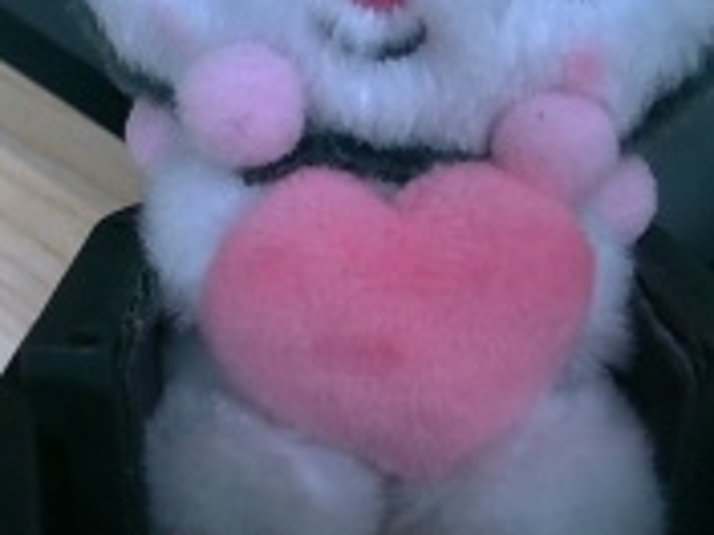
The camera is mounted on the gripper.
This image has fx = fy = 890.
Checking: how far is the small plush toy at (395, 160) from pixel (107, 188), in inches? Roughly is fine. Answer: 5 inches
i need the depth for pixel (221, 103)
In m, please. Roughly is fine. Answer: 0.06 meters
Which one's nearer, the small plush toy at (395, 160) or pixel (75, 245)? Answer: the small plush toy at (395, 160)
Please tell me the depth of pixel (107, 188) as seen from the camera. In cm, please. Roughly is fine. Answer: 18 centimeters
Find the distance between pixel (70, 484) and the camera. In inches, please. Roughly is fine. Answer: 3 inches
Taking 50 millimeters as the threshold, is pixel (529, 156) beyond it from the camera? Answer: yes
